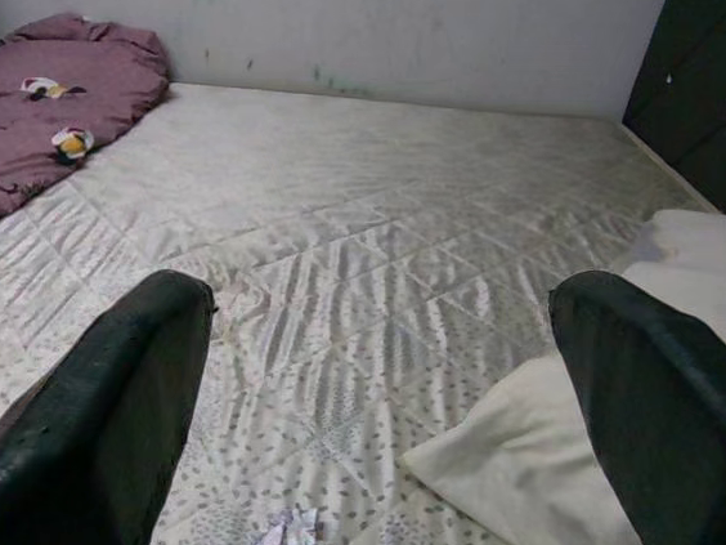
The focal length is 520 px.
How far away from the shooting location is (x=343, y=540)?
44.5 centimetres

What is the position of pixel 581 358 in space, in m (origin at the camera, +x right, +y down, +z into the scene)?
(0.039, 0.016, 0.097)

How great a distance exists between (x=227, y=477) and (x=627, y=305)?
0.469 m

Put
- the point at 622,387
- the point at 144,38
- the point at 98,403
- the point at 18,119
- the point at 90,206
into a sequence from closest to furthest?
the point at 98,403, the point at 622,387, the point at 90,206, the point at 18,119, the point at 144,38

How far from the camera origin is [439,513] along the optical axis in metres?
0.473

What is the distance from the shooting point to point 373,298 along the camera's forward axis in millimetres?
714

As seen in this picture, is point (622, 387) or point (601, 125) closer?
point (622, 387)

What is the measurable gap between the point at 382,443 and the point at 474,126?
0.945 metres

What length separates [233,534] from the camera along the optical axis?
442mm

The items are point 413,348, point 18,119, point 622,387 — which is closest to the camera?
point 622,387

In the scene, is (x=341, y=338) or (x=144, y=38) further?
(x=144, y=38)

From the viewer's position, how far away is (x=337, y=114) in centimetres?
128.1

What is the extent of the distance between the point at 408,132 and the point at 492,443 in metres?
0.896

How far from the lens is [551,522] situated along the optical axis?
1.410 ft

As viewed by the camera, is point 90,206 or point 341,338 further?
point 90,206

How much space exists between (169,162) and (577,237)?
2.490ft

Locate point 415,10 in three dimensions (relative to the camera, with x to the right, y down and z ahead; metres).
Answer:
(0.128, -0.648, 1.288)

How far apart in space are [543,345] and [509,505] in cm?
26.0

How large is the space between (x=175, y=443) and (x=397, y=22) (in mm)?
1390

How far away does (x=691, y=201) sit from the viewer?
102.7cm

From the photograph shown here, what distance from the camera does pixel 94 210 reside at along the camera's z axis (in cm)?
84.1

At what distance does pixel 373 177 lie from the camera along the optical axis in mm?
1012

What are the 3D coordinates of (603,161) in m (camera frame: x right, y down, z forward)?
(0.524, -0.242, 1.156)
